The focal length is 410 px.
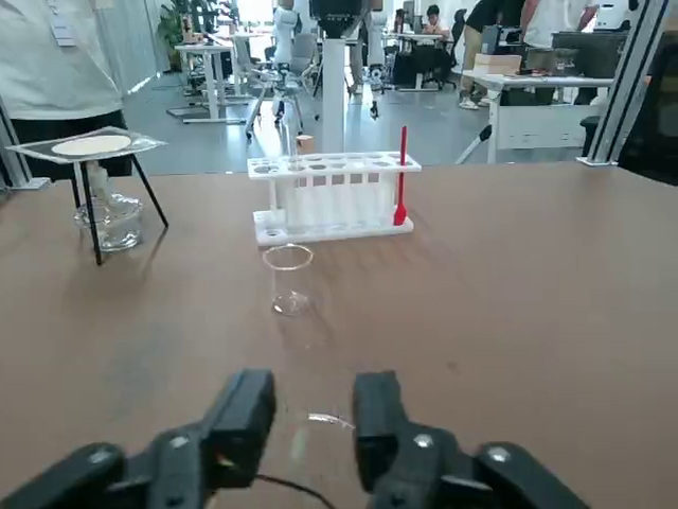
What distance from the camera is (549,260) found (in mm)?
523

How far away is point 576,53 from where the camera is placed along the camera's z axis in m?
2.329

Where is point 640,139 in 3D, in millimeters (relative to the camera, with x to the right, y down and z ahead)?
(1228, -492, 1673)

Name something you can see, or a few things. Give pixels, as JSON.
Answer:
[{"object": "squat glass jar", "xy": [109, 221]}]

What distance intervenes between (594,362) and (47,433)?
449mm

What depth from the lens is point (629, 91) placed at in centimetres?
80.2

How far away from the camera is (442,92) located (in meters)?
6.462

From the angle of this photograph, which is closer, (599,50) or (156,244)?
(156,244)

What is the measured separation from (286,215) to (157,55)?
8330mm

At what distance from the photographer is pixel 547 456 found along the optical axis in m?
0.286

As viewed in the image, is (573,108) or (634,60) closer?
(634,60)

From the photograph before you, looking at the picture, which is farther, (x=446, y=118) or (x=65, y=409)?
(x=446, y=118)

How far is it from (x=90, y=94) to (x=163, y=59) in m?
7.490

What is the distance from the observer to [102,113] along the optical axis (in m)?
1.359

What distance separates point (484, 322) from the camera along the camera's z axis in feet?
1.350

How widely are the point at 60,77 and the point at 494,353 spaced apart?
4.761 feet

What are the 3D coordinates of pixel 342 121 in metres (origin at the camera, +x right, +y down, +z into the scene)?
(0.002, -0.773, 2.305)

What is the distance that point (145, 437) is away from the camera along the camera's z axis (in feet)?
0.959
